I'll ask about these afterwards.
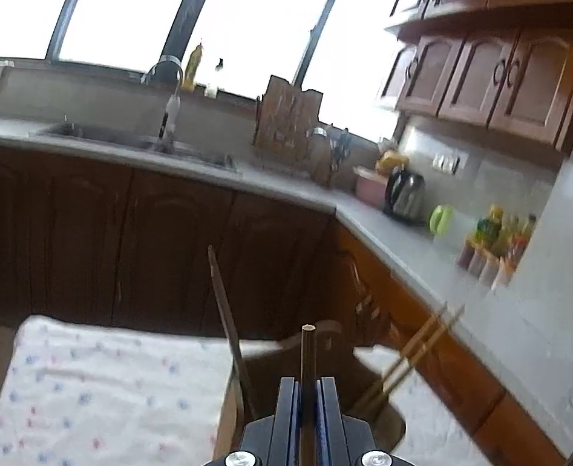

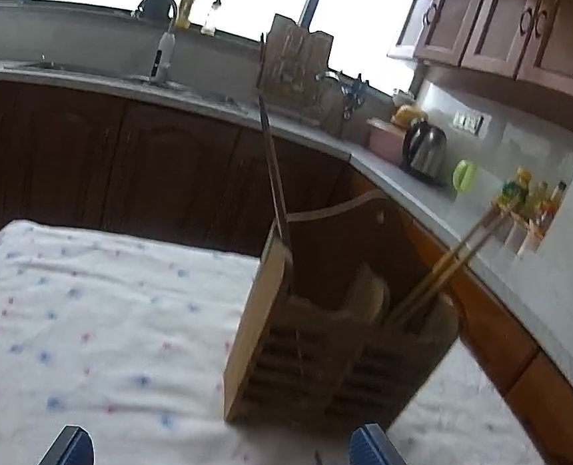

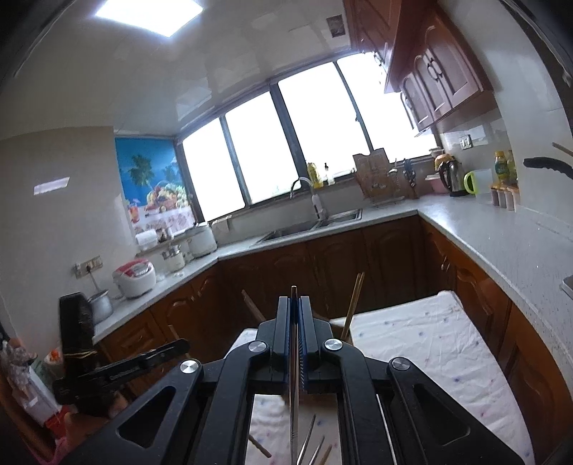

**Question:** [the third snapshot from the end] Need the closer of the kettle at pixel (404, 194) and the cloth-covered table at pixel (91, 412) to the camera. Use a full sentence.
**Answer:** For the kettle at pixel (404, 194) versus the cloth-covered table at pixel (91, 412), closer to the camera is the cloth-covered table.

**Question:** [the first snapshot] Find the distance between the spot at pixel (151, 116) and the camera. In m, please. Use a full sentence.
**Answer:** Along the camera's viewing axis, the spot at pixel (151, 116) is 1.53m out.

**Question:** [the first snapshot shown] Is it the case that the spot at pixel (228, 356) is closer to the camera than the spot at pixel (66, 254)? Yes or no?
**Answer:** yes

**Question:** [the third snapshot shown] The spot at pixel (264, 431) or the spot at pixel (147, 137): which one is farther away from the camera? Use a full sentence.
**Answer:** Between the spot at pixel (264, 431) and the spot at pixel (147, 137), the more distant from the lens is the spot at pixel (147, 137).

